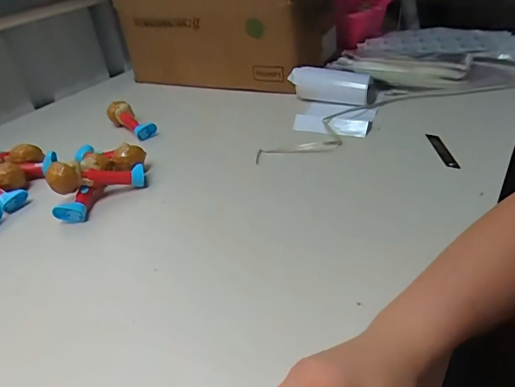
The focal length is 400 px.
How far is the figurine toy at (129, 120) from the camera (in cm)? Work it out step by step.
Edge pixels: (110, 104), (152, 136)
Actual size ≈ 9.8 cm
Size in pixels = √((152 − 110)² + (136 − 104)²) = 53 px
Distance from the camera = focal length × actual size ÷ size in pixels = 400 × 9.8 ÷ 53 = 74.0 cm
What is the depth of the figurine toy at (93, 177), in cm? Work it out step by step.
Edge pixels: (45, 178), (145, 178)
Actual size ≈ 14.0 cm
Size in pixels = 145 − 45 = 100 px
Distance from the camera = focal length × actual size ÷ size in pixels = 400 × 14.0 ÷ 100 = 56.0 cm
